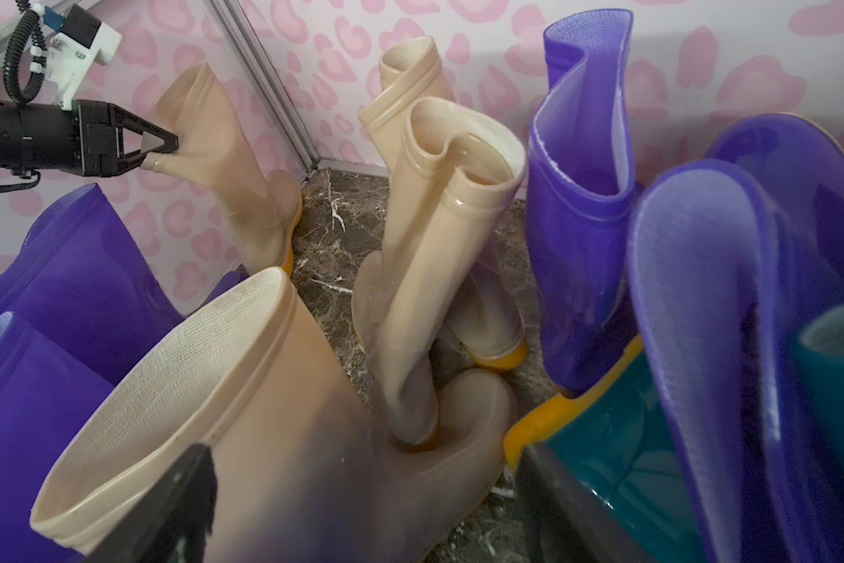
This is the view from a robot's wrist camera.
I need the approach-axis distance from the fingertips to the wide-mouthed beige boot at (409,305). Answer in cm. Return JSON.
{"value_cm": 14.2}
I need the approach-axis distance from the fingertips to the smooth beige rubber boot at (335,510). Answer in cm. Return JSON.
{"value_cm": 8.1}
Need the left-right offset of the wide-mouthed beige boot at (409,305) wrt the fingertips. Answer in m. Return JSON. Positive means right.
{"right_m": 0.027}
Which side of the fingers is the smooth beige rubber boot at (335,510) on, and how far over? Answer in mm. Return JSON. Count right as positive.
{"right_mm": -16}
